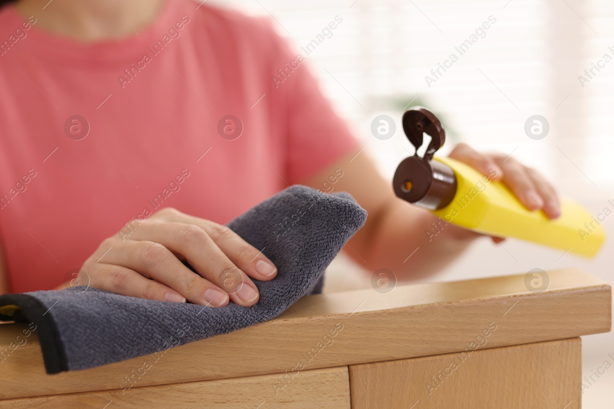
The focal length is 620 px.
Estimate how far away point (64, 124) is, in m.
0.63
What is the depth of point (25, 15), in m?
0.65
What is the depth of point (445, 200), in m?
0.46
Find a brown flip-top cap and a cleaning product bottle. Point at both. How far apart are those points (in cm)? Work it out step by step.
Brown flip-top cap: at (423, 169), depth ≈ 44.2 cm
Cleaning product bottle: at (484, 197), depth ≈ 45.4 cm
Gap in the image plane ≈ 5.1 cm
Depth gap = 45.4 − 44.2 = 1.2 cm
Distance = √(gap in the image plane² + depth gap²) = √(5.1² + 1.2²) = 5.2 cm
